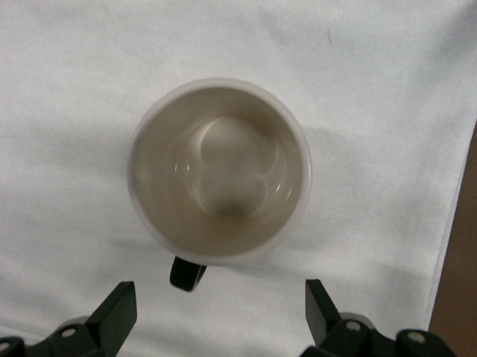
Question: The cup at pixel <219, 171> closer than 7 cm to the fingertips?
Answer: no

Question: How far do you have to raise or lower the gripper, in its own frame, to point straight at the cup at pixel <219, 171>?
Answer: up by 5.8 cm

